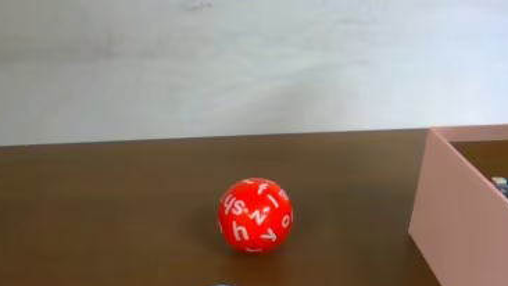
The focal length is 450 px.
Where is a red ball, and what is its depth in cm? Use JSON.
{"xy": [256, 214], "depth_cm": 37.1}
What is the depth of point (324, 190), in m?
0.494
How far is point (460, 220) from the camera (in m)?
0.339
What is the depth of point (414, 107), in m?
0.619
